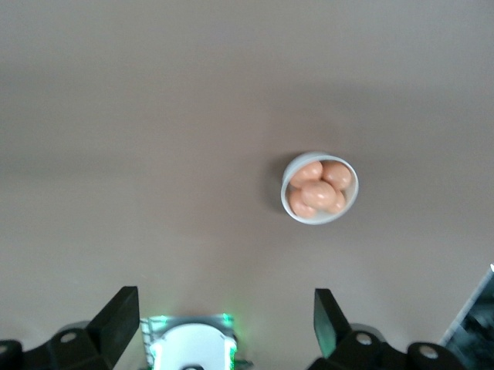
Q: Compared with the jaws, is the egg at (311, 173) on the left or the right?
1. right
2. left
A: 1
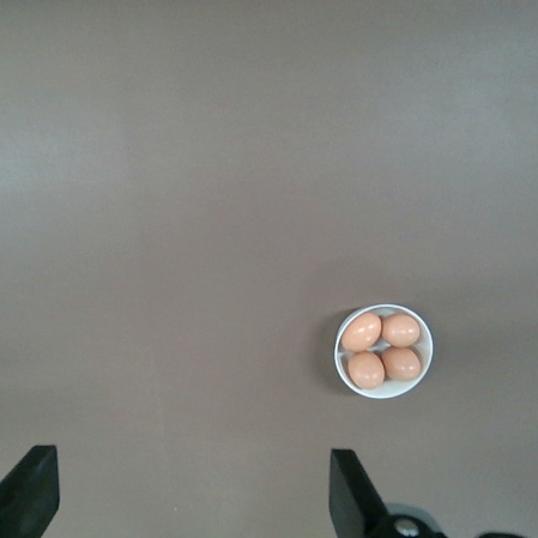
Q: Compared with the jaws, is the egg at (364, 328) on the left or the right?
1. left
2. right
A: 2
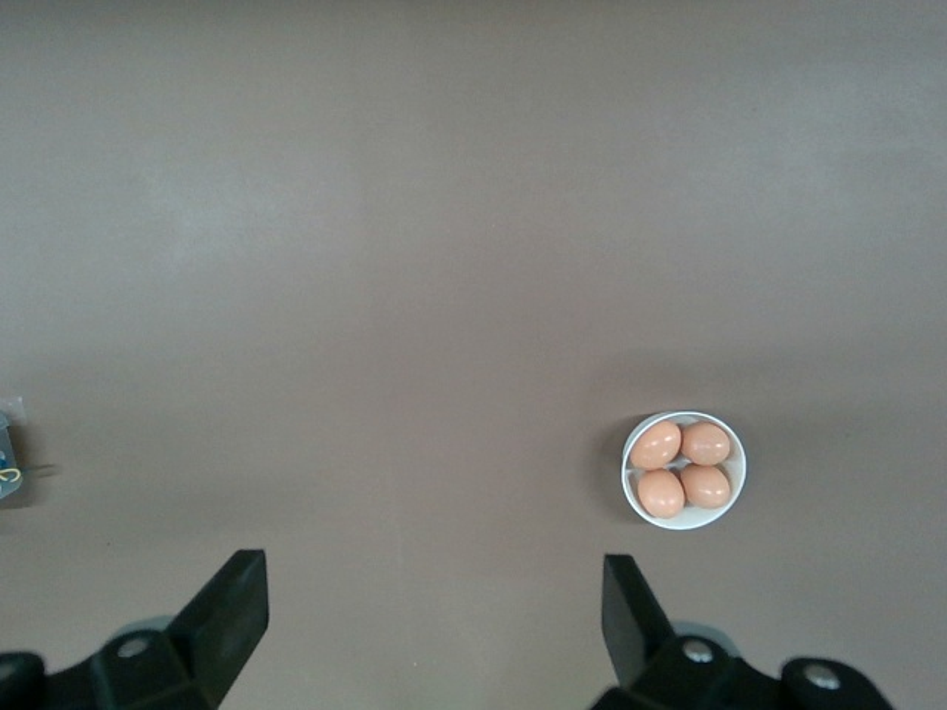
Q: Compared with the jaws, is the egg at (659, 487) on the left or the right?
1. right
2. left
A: 1
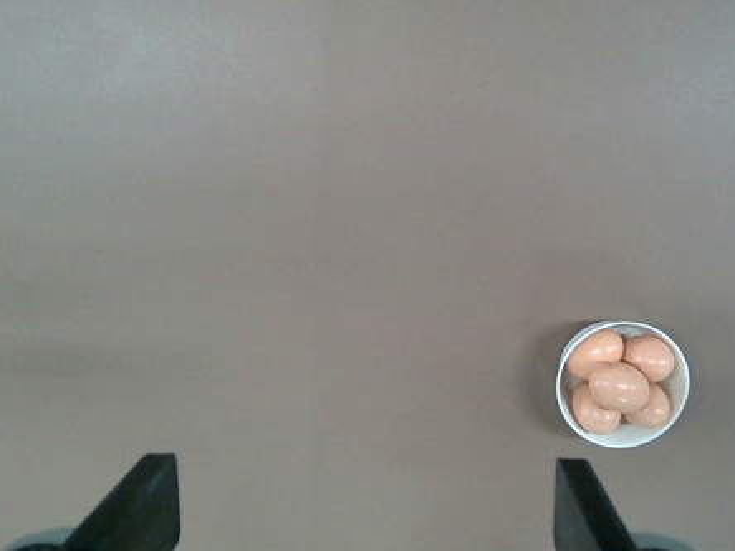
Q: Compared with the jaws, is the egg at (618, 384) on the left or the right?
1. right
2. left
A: 1
